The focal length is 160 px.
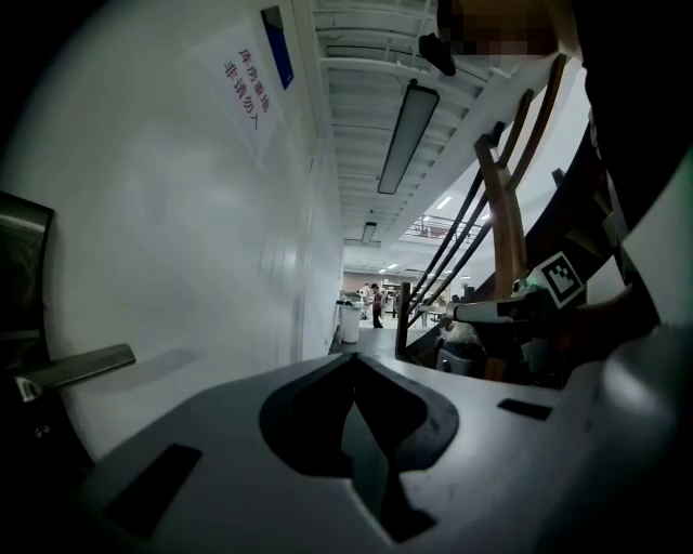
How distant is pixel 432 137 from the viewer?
3.927 ft

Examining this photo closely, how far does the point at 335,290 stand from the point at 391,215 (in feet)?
5.792

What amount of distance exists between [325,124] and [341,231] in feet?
8.516

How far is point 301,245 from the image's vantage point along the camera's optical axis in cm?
90.6

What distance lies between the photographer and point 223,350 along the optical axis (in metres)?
0.323

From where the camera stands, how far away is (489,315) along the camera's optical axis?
0.180 metres

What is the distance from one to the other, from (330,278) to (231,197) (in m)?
1.997

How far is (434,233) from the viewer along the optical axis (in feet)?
13.184

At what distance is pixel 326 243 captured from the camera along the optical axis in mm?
1746

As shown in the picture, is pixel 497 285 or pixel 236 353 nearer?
pixel 236 353

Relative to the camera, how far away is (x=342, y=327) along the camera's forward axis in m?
3.157

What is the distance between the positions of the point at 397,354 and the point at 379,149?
2.995 metres

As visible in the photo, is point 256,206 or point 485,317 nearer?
point 485,317

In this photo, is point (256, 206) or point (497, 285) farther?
point (497, 285)

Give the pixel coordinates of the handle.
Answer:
(76, 369)

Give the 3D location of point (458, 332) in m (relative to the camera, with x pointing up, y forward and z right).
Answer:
(-0.512, 1.247, 0.981)

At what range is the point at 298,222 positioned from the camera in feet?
2.675

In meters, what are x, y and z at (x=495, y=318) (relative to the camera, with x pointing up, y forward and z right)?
(-0.060, 0.175, 0.202)
